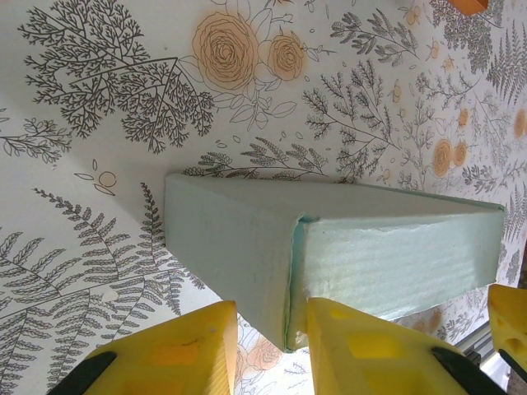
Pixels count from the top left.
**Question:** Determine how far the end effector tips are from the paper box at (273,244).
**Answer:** 2.1 cm

